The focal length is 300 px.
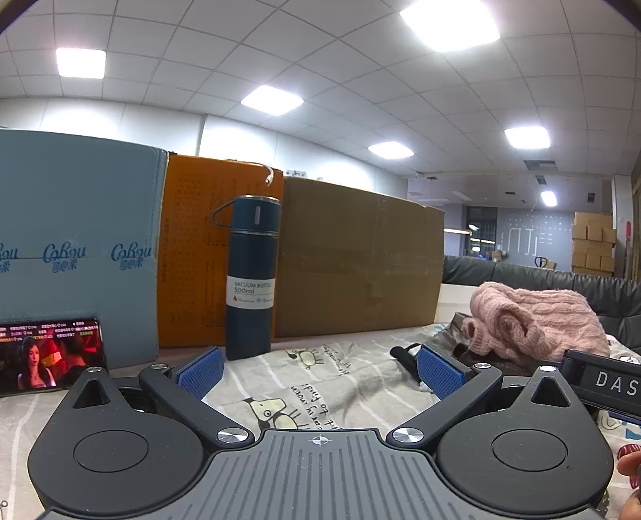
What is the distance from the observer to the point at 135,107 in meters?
2.869

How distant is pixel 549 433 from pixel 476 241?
263.10 inches

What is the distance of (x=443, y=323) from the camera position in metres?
0.690

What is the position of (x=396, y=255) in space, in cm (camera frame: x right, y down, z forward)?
(15.3, -3.9, 59.9)

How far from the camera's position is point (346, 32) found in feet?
5.879

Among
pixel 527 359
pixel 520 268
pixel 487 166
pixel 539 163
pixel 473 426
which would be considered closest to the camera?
pixel 473 426

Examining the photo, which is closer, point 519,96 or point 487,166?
point 519,96

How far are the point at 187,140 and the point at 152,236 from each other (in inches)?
153.47

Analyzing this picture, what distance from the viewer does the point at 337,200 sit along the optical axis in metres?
0.519

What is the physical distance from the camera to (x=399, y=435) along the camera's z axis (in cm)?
6.3

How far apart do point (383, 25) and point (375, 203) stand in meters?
2.089

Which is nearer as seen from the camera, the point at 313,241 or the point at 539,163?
the point at 313,241

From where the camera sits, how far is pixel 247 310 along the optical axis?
36.9 centimetres

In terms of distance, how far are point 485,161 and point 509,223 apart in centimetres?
207.6

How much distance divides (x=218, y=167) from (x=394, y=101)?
3.239m

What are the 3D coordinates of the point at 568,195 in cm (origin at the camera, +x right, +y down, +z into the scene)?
(476.3, -153.3, 415.8)

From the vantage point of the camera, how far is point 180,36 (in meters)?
1.732

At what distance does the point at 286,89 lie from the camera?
112.56 inches

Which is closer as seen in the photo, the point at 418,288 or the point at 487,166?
the point at 418,288

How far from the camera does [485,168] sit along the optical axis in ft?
14.517

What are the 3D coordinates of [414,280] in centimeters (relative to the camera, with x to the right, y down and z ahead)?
(20.3, 1.2, 63.0)

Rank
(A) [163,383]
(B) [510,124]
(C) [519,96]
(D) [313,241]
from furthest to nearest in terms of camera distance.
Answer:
(B) [510,124] > (C) [519,96] > (D) [313,241] > (A) [163,383]

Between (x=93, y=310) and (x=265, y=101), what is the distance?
142.99 inches
